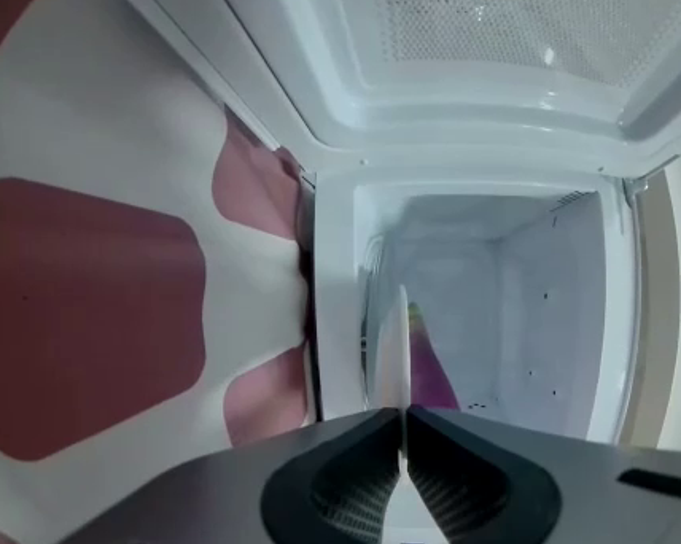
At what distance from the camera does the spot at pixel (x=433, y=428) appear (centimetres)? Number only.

7.7

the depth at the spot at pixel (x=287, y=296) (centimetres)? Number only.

15.8

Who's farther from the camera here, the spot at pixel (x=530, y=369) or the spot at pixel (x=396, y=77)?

spot at pixel (x=530, y=369)

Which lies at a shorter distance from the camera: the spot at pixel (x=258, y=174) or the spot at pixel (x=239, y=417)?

spot at pixel (x=239, y=417)

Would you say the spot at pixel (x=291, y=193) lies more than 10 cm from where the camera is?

Yes

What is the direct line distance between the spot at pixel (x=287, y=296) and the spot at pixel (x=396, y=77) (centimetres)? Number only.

13.3

